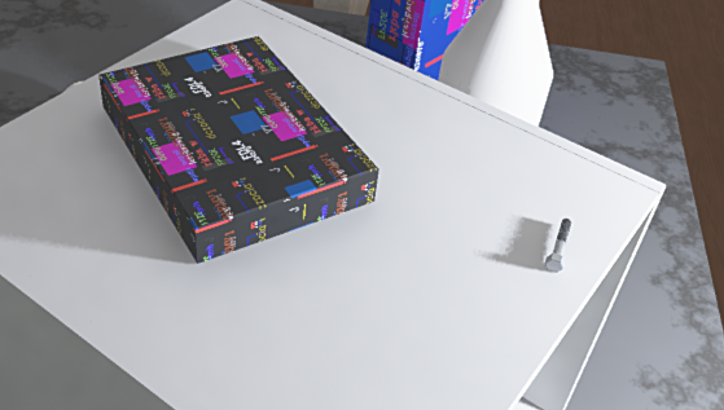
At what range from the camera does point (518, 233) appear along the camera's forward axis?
16.38 inches

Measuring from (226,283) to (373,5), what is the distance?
0.46m

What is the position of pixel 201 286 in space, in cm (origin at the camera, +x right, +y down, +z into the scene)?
(-7.1, 3.6, 37.1)

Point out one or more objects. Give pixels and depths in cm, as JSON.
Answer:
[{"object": "box", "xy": [235, 145], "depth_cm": 40.8}, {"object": "bolt", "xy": [557, 254], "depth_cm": 39.9}]

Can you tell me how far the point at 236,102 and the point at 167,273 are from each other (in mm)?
105

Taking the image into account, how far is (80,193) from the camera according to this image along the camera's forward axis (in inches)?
16.00

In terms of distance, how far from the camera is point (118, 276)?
0.37 meters

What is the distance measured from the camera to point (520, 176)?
44.8cm

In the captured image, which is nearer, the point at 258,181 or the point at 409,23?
the point at 258,181

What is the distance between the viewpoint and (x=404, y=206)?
422mm

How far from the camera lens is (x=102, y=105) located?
455 millimetres

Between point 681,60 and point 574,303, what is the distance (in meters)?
2.40

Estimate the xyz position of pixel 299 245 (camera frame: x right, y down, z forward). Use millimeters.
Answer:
(-29, 19, 396)

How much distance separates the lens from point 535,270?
0.40 metres

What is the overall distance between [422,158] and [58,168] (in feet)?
0.62

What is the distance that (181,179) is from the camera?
0.39 m
